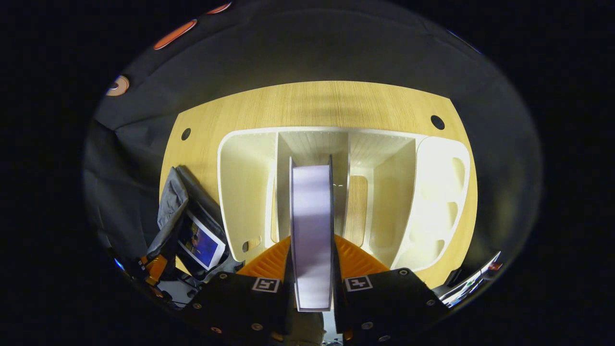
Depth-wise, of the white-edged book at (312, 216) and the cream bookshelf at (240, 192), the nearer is the white-edged book.
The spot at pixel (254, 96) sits 400 mm from the camera.
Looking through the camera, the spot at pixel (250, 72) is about 297 mm away.
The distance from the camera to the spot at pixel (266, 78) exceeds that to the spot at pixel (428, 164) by 200 mm.
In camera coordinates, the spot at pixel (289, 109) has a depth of 372 mm.
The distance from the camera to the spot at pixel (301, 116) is 364 mm.
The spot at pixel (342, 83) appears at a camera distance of 361 mm.
